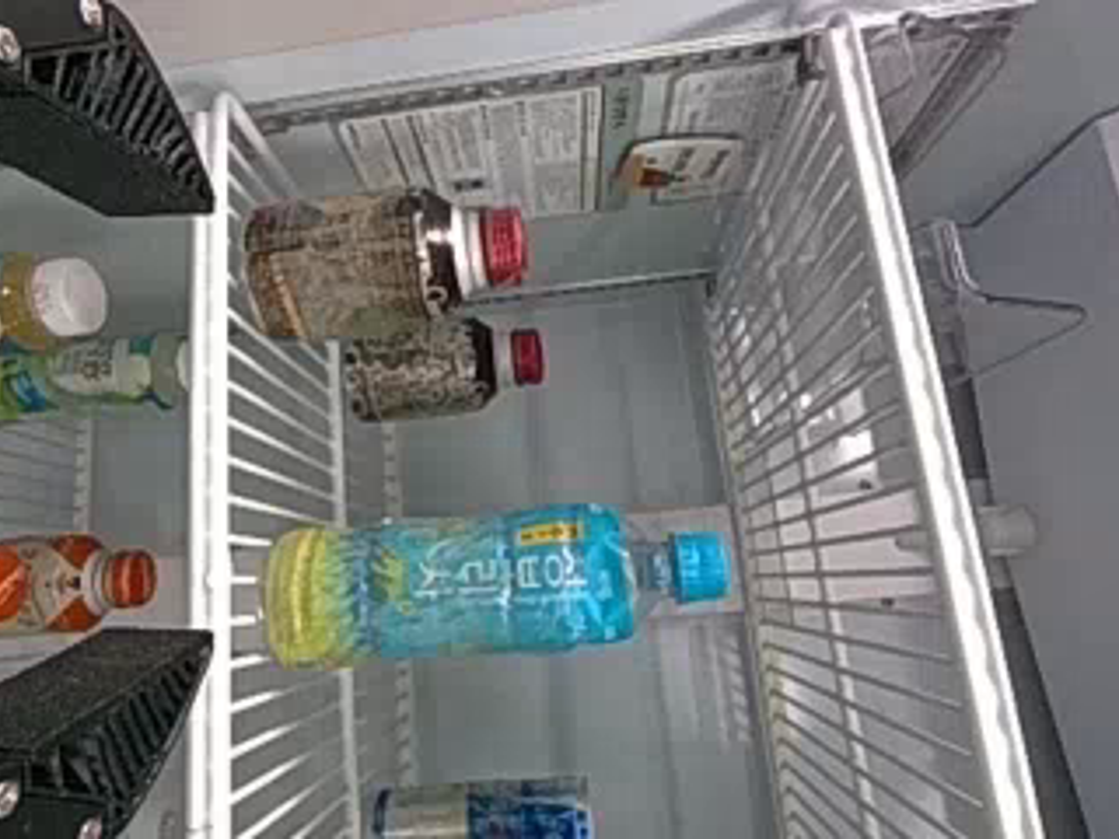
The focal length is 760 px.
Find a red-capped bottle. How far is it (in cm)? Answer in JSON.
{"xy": [424, 375], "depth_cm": 48.5}
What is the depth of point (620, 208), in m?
0.508
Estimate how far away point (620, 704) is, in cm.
60.0
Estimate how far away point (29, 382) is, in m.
0.520
